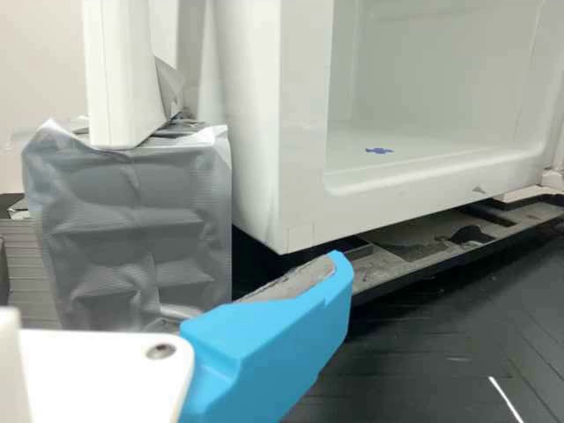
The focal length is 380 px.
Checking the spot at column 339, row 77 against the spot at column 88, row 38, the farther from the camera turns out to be the spot at column 339, row 77.
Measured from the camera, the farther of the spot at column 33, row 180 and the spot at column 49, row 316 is the spot at column 49, row 316.
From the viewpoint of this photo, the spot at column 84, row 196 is 0.19 m away.
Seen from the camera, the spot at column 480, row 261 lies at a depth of 0.30 m.
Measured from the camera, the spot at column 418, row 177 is 0.28 m away.
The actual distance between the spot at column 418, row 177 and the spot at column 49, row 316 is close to 0.27 m.
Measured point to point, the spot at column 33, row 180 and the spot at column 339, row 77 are 0.41 m apart.
